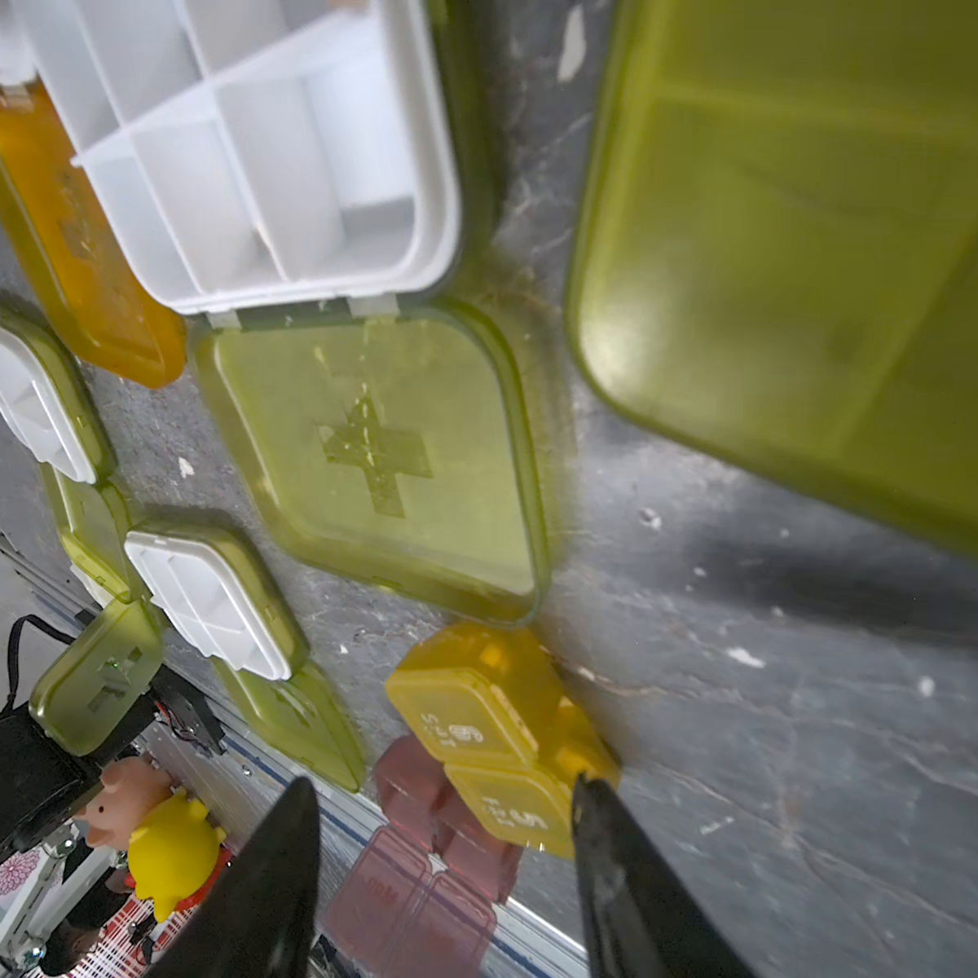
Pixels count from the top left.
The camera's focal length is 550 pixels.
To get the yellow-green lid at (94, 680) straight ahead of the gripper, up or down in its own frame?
You'd move down.
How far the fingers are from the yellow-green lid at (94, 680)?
I estimate 28.7 centimeters.
